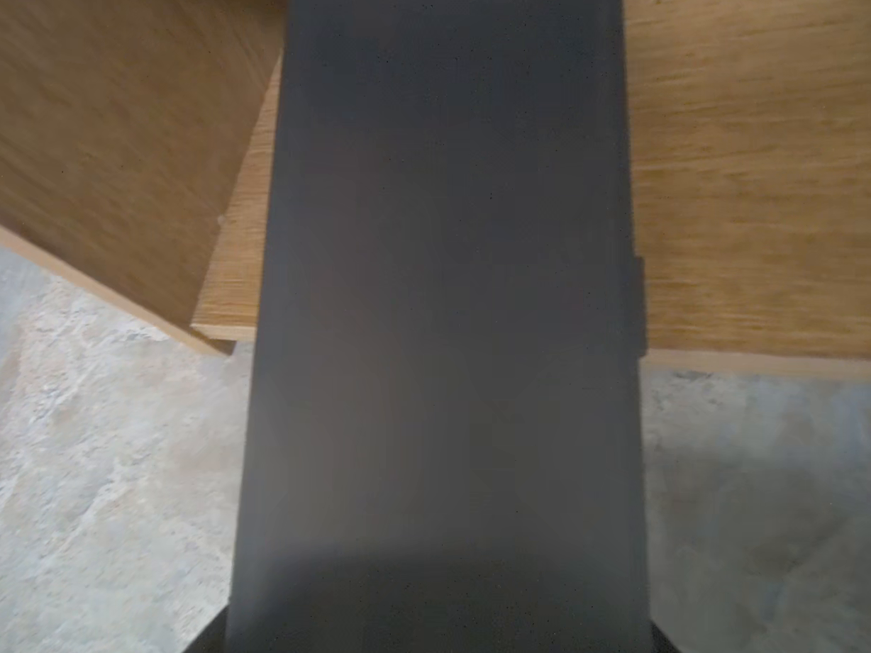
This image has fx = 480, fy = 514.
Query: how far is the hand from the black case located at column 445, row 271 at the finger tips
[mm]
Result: The fingertips are 64 millimeters from the black case located at column 445, row 271.
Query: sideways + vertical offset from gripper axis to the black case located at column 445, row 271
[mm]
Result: The in-plane displacement from the gripper axis to the black case located at column 445, row 271 amounts to 2 millimeters to the left and 60 millimeters up.
